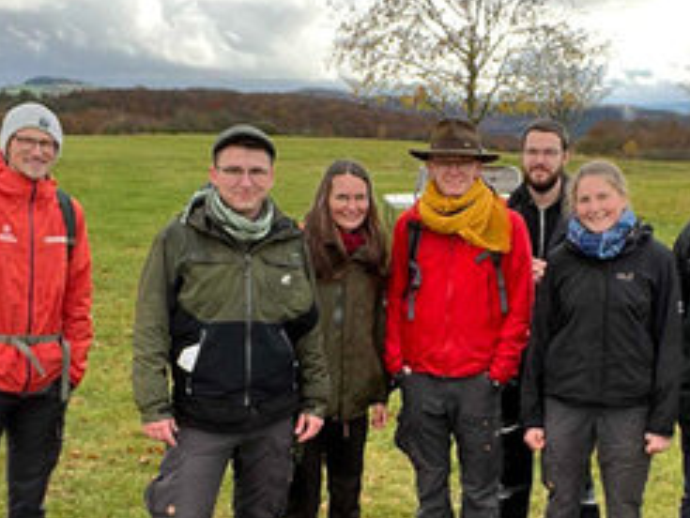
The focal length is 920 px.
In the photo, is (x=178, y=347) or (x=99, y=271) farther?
(x=99, y=271)

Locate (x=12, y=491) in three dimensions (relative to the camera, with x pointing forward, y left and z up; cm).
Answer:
(520, 180, -129)

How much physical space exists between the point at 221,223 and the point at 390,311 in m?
1.21

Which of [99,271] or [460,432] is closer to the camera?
[460,432]

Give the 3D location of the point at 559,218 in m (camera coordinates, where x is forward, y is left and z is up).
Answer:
(5.84, -1.38, 0.26)

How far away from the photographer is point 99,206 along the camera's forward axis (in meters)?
26.2

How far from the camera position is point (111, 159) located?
42706mm

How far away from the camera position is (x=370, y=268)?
5191 mm

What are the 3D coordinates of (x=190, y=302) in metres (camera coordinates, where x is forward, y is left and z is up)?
(4.49, 0.72, -0.22)

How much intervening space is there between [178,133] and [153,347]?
59.6 meters

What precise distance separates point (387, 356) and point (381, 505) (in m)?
2.37

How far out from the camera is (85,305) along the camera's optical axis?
5280 mm

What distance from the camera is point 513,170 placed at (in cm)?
955

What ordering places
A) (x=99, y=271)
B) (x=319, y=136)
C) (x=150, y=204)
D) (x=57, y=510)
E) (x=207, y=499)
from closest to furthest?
(x=207, y=499)
(x=57, y=510)
(x=99, y=271)
(x=150, y=204)
(x=319, y=136)

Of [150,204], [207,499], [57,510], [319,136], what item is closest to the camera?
[207,499]

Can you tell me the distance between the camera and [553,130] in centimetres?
579

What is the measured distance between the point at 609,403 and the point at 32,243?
309 centimetres

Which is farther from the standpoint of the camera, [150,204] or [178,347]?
[150,204]

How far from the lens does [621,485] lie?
471 cm

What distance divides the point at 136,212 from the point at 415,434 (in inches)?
814

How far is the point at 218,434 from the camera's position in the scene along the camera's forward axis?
4.55 m

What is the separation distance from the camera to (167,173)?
36368 millimetres

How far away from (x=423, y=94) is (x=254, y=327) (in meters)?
20.5
